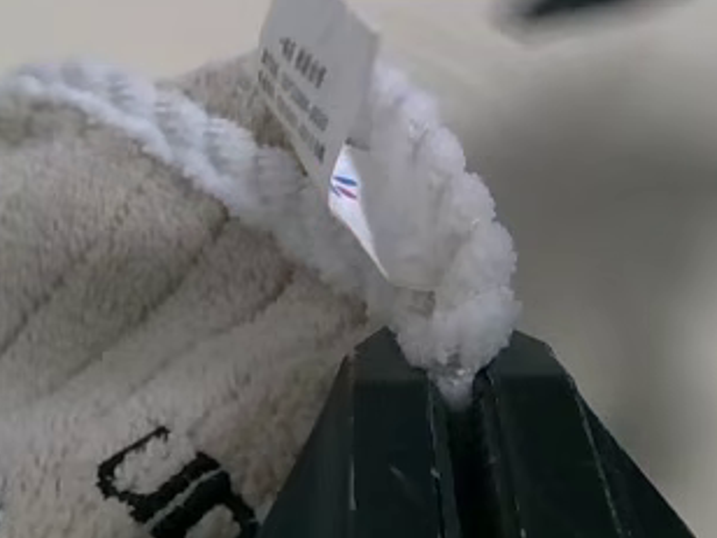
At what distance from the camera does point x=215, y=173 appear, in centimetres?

~12.9 centimetres

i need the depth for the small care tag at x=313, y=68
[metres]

~0.110 metres

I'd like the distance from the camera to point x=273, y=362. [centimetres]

~11.0 centimetres

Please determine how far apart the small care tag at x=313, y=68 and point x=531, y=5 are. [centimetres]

~4.4 centimetres

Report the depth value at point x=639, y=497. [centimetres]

~7.0 centimetres

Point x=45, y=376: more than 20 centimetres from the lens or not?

Nope

